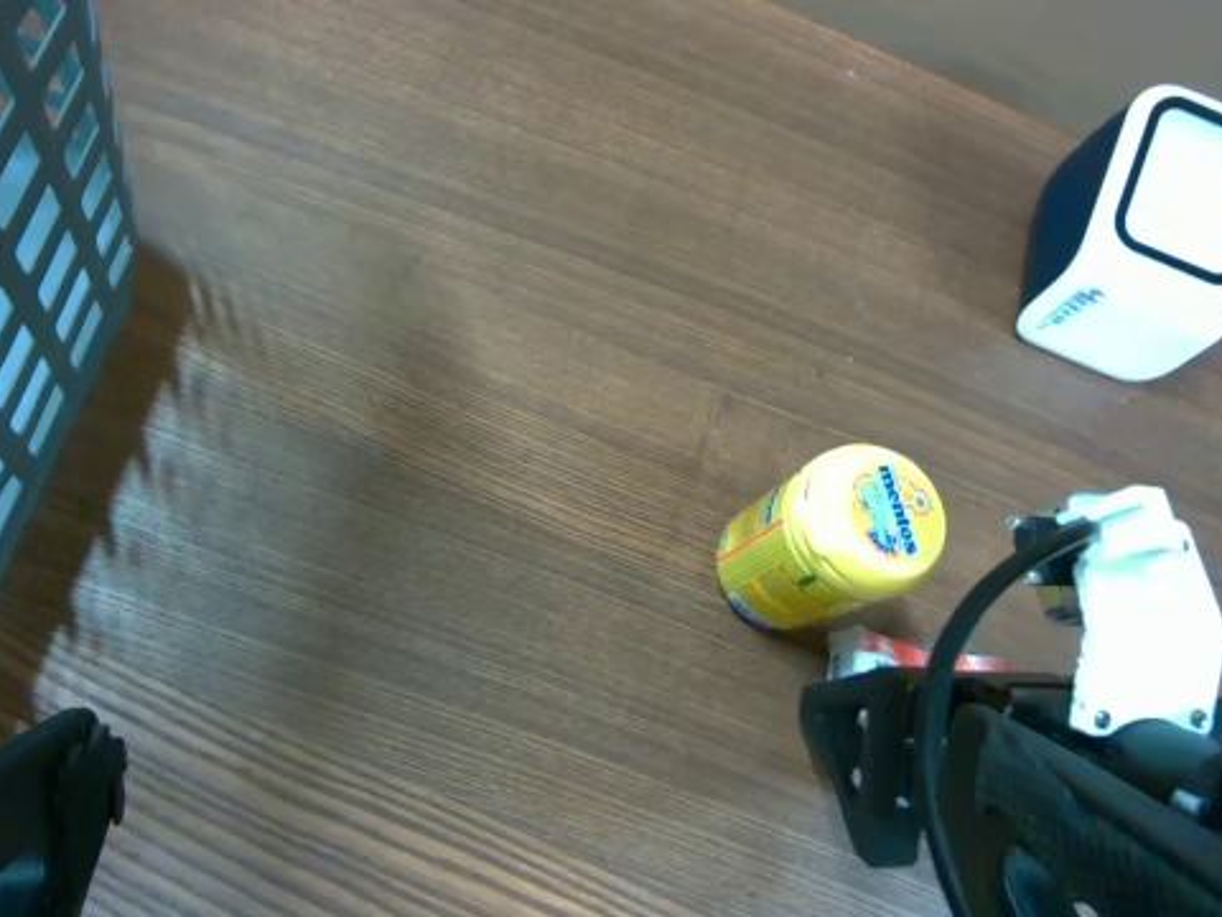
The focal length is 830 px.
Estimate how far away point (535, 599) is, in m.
0.354
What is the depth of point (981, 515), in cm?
40.9
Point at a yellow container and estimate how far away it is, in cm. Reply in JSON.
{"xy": [828, 548], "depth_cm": 28.6}
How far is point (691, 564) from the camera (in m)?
0.373
